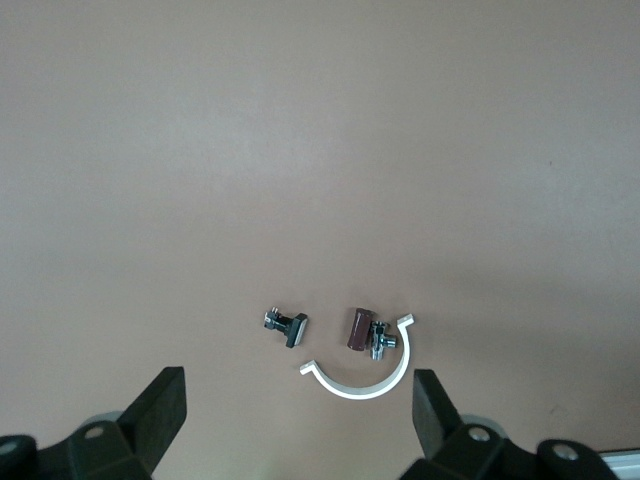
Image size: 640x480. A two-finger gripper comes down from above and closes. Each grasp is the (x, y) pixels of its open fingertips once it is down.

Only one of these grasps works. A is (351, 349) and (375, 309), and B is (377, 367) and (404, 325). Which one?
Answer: A

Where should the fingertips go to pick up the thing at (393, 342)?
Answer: [[358, 354], [383, 314]]

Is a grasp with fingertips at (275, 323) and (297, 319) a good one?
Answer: No

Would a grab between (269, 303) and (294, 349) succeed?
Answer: Yes

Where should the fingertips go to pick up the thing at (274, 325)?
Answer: [[283, 347], [287, 310]]

